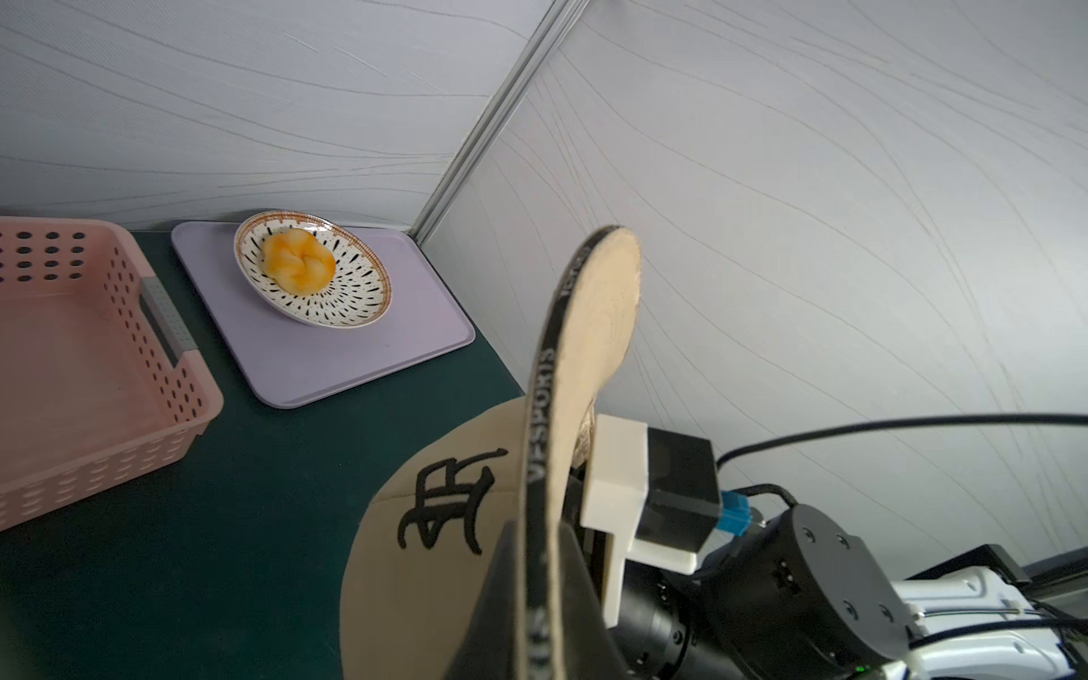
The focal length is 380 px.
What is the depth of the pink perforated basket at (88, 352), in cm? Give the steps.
Real span ≈ 21.7 cm
Edge pixels: (111, 224), (111, 487)
Span in pixels = 487 - 224 = 263 px
Distance = focal length * real span / span in pixels = 380 * 21.7 / 263 = 31.4 cm
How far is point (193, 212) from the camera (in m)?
0.50
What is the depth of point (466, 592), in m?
0.12
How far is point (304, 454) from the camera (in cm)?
41.8
